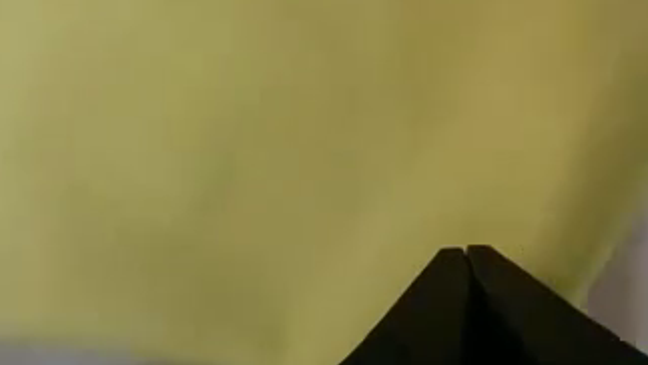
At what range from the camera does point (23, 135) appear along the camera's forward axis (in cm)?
15.8

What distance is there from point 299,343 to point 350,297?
0.01 meters

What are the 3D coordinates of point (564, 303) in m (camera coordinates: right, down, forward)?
(0.030, 0.015, 0.078)

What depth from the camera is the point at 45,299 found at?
0.15 metres

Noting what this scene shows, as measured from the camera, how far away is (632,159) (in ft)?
0.50

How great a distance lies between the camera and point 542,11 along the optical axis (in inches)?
6.28

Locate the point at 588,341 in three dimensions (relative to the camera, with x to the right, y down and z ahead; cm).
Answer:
(2.9, 1.7, 6.8)

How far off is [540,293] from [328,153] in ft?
0.27

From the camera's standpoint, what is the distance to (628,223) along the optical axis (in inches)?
5.83

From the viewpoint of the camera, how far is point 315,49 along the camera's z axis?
16.2 centimetres

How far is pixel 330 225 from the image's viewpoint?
0.506ft

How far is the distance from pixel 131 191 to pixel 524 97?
96 mm

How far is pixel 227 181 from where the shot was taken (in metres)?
0.16

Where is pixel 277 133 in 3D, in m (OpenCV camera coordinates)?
(-0.011, -0.012, 0.159)

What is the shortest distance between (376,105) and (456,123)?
0.02 meters

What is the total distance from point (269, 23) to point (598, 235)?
96 millimetres

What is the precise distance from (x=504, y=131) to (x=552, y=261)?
3.3cm

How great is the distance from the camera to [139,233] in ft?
0.50
